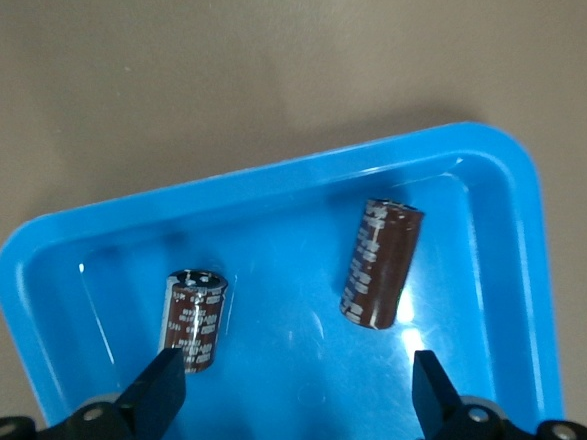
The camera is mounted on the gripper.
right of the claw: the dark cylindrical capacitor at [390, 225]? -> Yes.
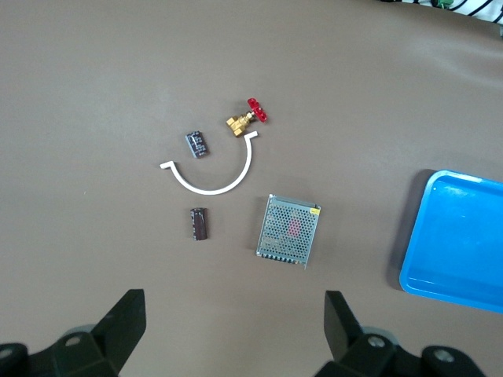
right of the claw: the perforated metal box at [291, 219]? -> Yes.
